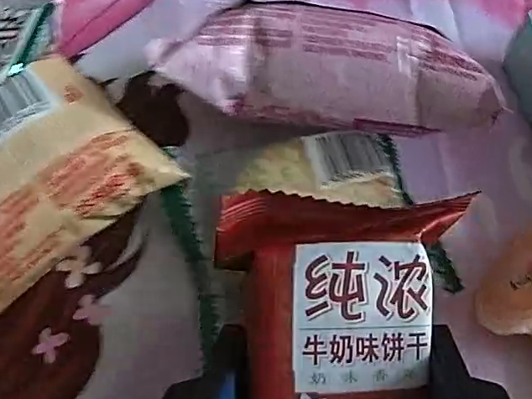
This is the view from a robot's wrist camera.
[INFO] gripper opening for the pink packet located at [264, 61]: 0.034 metres.
[INFO] spatial distance the glossy red biscuit packet located at [339, 299] to the pink packet located at [264, 61]: 0.071 metres.
[INFO] distant one of the glossy red biscuit packet located at [339, 299], the pink packet located at [264, 61]: The pink packet.
